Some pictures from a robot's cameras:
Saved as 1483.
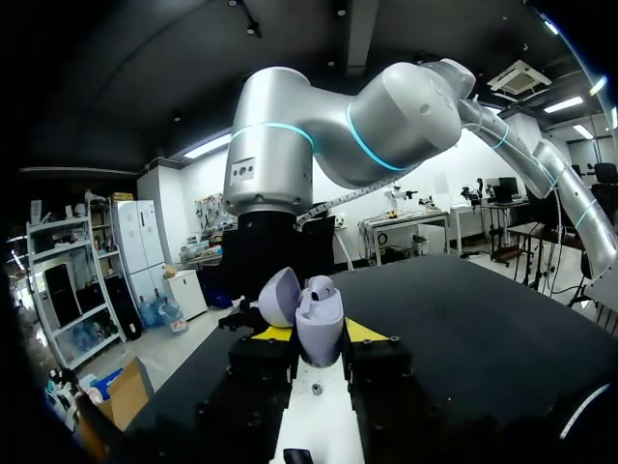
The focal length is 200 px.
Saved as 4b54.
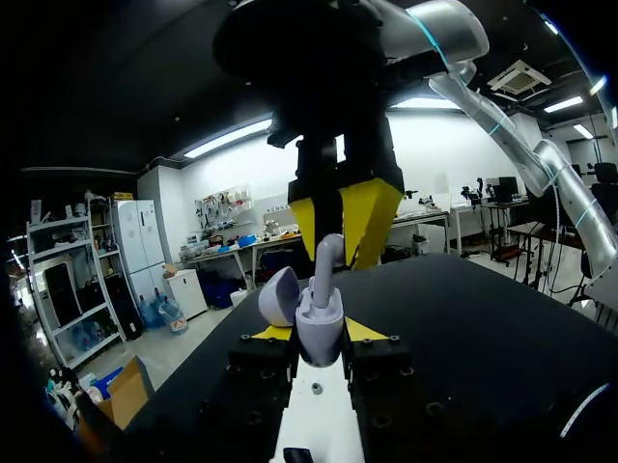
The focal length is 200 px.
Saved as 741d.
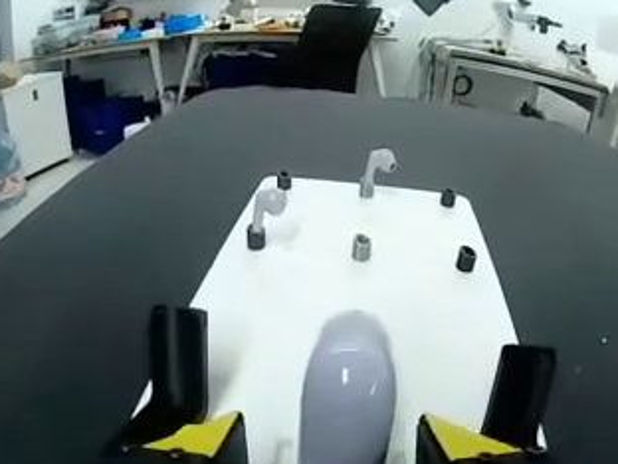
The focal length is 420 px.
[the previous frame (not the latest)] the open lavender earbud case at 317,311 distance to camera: 0.09m
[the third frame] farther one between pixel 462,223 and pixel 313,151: Pixel 313,151
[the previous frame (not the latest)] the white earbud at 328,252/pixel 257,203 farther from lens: Pixel 257,203
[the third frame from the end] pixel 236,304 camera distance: 2.38m
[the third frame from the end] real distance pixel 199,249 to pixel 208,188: 1.13m
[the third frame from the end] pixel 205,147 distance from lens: 2.61m
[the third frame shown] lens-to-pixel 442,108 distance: 0.60m
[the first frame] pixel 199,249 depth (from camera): 2.85m
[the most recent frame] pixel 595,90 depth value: 1.88m
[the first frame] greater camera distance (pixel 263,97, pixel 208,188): Pixel 208,188
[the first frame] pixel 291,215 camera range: 0.20m
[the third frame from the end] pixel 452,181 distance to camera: 2.78m
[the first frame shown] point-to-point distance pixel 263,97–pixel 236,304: 2.62m
